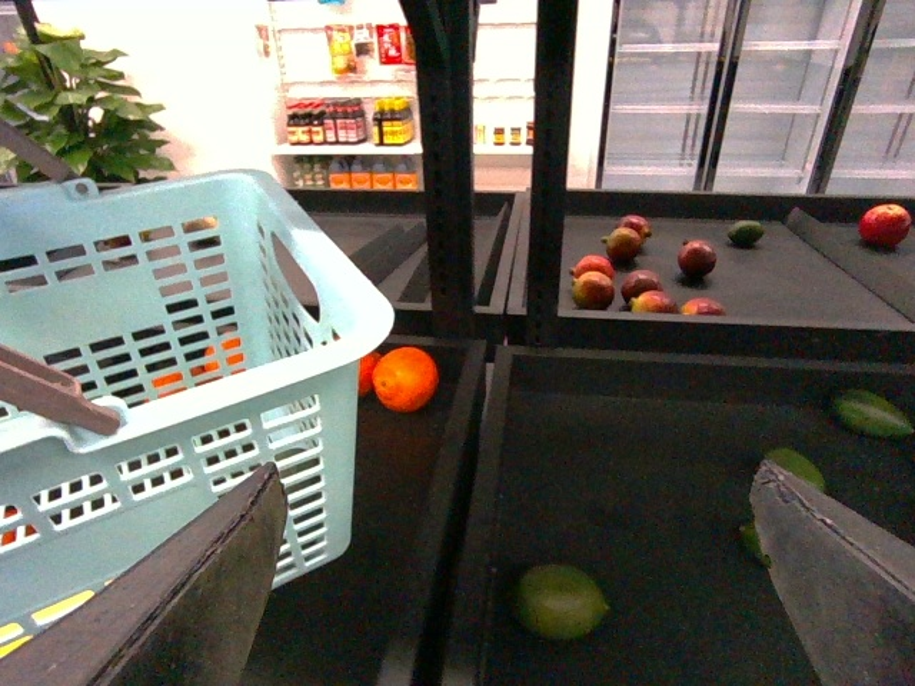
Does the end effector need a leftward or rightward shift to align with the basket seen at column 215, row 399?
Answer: left
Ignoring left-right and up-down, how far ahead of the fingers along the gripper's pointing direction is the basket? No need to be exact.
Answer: 12 centimeters
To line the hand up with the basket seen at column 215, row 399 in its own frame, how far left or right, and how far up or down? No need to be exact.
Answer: 11 centimeters left, 7 centimeters down
